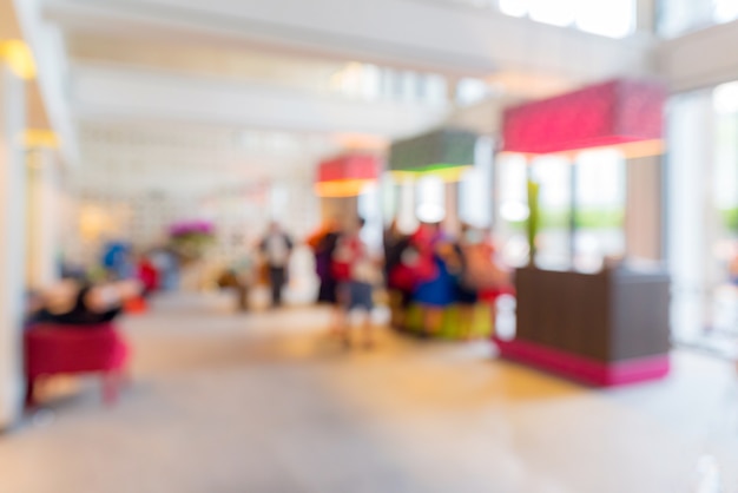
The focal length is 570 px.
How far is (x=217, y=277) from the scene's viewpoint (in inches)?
437

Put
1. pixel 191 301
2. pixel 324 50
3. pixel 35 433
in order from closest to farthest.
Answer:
pixel 35 433, pixel 324 50, pixel 191 301

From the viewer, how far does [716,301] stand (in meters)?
5.13

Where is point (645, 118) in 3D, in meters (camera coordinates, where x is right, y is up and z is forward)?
(2.20, 1.02, 4.53)

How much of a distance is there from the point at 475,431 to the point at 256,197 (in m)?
10.3

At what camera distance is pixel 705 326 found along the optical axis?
5.62m

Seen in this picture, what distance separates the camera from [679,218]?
6156mm

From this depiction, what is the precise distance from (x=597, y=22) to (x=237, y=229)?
1031 centimetres

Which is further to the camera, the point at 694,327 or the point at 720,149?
the point at 694,327

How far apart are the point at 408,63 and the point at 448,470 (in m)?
3.54

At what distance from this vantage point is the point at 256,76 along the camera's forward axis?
12438 millimetres

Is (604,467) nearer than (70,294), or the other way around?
(604,467)

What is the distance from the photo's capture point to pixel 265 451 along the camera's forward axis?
3.53 m

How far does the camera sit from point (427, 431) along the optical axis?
386 centimetres

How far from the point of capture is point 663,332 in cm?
514

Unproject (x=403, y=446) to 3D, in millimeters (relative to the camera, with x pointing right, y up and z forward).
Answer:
(220, -1262, 3590)

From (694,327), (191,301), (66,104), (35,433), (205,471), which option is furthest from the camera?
(191,301)

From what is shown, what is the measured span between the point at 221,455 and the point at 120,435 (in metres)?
0.85

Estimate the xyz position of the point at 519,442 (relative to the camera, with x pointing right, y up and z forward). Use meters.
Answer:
(0.97, -1.26, 3.65)

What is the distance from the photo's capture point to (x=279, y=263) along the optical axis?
31.7 ft

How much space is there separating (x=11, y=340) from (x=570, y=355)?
4.53m

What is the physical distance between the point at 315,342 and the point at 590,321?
3192 mm
